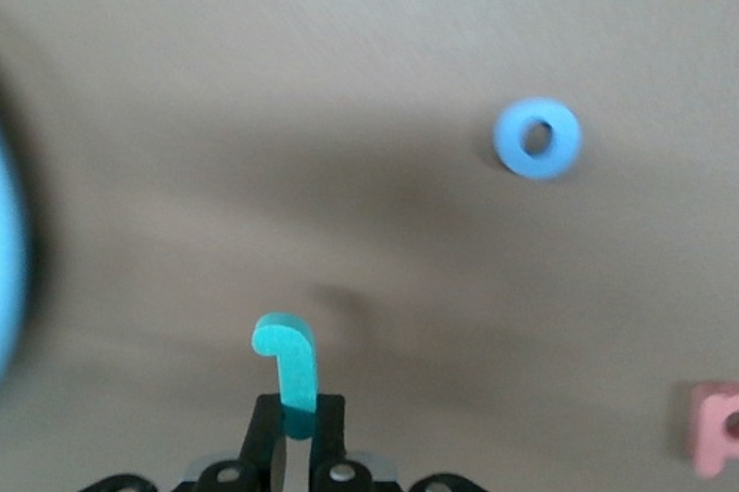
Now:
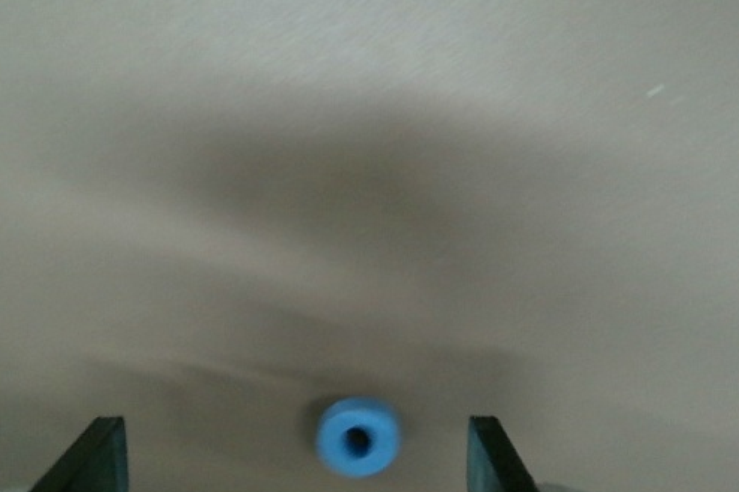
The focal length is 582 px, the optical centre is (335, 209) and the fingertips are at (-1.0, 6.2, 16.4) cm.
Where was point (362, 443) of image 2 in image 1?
[543, 138]
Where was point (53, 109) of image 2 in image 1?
out of view
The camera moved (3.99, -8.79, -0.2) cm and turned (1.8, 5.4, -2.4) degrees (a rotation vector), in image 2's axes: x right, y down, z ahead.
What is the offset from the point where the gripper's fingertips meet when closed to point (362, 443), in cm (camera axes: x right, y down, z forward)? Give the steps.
Same point in image 1: (543, 138)
Lens distortion: small
Without the rotation = (543, 138) rotated by (-1.8, -5.4, 2.4) degrees = (485, 166)
Shift in y = 166 - 443 = -277 px
Pixels from centre = 166 - 209 = -43 px
Depth = (focal length * move down - pixels from centre * move ahead) / shift = (582 * (-8.79) - (-43) * (-0.2)) / (-277) = (-5115.78 - 8.6) / (-277) = -5124.38 / (-277) = 18.5 cm
Right of the camera = (x - centre x) * depth / focal length = (362 - 335) * 18.5 / 582 = 0.9 cm
Down from the camera = (y - centre y) * depth / focal length = (443 - 209) * 18.5 / 582 = 7.4 cm
Offset = (right, down, depth) - fingertips = (0.9, 7.4, 18.5) - (-1.0, 6.2, 16.4) = (1.9, 1.2, 2.1) cm
Would closing now pinch that exact spot? no
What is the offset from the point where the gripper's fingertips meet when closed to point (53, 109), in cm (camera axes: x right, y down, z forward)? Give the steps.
Same point in image 1: out of view, so can't triangulate
Depth by eye: about 17.4 cm
Right of the camera = (x - centre x) * depth / focal length = (53 - 335) * 17.4 / 582 = -8.4 cm
Down from the camera = (y - centre y) * depth / focal length = (109 - 209) * 17.4 / 582 = -3.0 cm
Offset = (right, down, depth) - fingertips = (-8.4, -3.0, 17.4) - (-1.0, 6.2, 16.4) = (-7.4, -9.2, 1.0) cm
Would closing now pinch that exact spot? no
